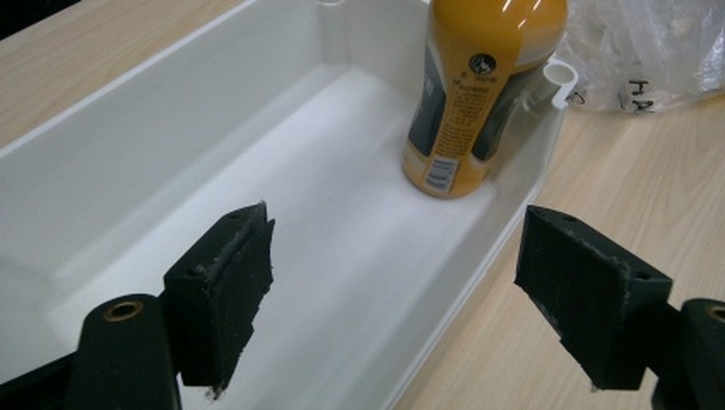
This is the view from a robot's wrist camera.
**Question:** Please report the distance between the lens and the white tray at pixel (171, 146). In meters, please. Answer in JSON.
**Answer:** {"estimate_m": 0.244}

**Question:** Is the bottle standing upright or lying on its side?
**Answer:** The bottle is standing upright.

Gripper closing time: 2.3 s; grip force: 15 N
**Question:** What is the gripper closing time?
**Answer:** 2.3 s

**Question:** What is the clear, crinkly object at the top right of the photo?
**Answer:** A plastic bag

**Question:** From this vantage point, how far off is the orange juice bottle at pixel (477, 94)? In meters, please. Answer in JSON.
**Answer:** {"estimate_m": 0.175}

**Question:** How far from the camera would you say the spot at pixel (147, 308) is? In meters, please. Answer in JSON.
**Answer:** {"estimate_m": 0.065}

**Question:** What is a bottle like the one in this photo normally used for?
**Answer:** Holding a drink

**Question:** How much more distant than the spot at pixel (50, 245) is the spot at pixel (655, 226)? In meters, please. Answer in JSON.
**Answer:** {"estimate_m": 0.035}

